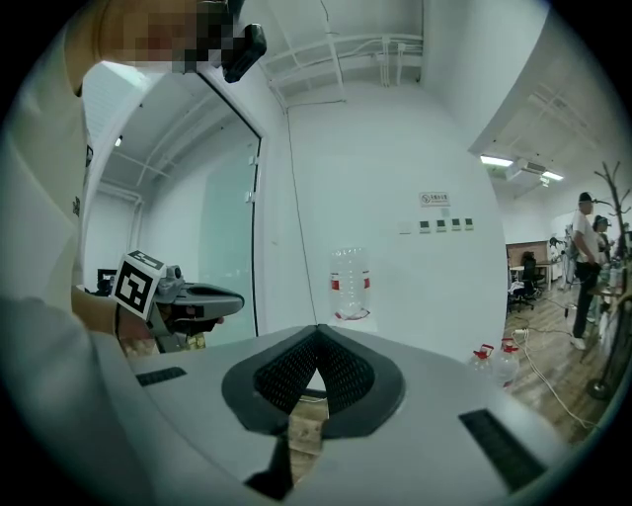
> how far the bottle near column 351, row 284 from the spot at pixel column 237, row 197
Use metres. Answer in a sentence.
The distance from the bottle near column 351, row 284 to the spot at pixel column 237, row 197 is 1.084 m.
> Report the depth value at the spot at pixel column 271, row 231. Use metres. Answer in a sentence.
The camera is separated from the spot at pixel column 271, row 231 by 1.157 m.
